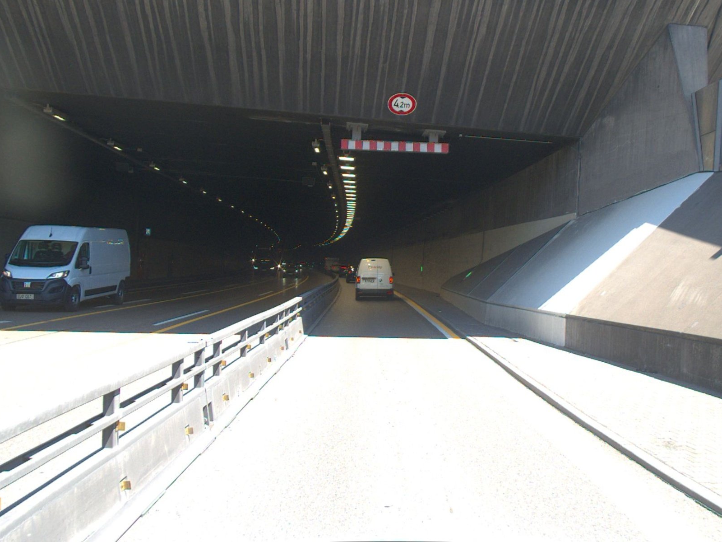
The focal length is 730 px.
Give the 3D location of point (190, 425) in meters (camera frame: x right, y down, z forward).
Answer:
(-1.36, 1.17, 5.87)

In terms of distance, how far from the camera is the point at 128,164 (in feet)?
103

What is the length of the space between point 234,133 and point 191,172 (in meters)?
11.4

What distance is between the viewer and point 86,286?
22190 mm

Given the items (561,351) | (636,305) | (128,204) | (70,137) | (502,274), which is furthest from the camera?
(128,204)

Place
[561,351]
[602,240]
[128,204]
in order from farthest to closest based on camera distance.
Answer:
[128,204], [602,240], [561,351]

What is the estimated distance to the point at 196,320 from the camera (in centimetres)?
1981

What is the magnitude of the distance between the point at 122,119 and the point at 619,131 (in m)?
14.0

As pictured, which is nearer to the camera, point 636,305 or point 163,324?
point 636,305

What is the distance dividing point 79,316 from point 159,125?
5815mm

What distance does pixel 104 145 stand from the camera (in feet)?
83.9

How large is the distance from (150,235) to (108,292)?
101ft

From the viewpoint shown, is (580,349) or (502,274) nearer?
(580,349)

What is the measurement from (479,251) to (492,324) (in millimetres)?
13019

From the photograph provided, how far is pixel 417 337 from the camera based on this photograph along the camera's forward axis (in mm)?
16049

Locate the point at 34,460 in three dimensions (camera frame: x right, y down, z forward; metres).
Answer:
(-1.51, 0.83, 3.43)

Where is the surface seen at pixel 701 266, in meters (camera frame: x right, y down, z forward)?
(5.59, -0.07, 11.76)

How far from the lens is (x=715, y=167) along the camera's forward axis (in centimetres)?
1476

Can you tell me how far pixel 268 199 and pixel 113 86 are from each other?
2686 centimetres

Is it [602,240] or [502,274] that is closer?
[602,240]

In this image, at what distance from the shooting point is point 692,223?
13335 mm

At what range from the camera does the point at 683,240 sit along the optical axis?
13.1 metres

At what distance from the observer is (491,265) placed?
2652 centimetres
